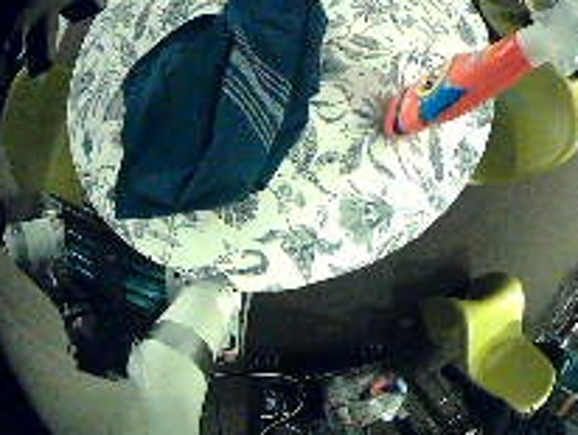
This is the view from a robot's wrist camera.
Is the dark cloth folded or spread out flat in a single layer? It looks folded.
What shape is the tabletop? The tabletop is round.
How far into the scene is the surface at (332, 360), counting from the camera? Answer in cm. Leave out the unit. 128.7
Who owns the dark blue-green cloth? The photo can't show that.
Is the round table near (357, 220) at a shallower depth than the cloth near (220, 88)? No.
